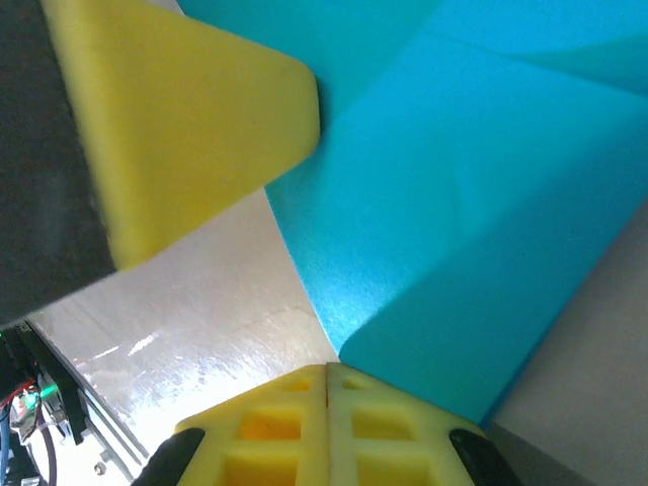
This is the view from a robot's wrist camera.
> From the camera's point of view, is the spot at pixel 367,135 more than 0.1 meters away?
Nope.
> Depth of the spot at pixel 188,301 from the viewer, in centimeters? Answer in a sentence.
From the lens, the spot at pixel 188,301 is about 12.9 centimeters away.
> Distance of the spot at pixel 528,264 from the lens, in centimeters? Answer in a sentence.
In this image, the depth of the spot at pixel 528,264 is roughly 5.5 centimeters.
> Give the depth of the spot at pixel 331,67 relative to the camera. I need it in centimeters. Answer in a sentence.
The z-distance from the camera to the spot at pixel 331,67 is 6.6 centimeters.
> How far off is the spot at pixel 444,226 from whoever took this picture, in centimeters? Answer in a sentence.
From the viewpoint of this photo, the spot at pixel 444,226 is 6.1 centimeters away.
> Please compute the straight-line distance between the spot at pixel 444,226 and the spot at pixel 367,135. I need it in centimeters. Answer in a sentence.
distance from the spot at pixel 444,226 to the spot at pixel 367,135 is roughly 1.9 centimeters
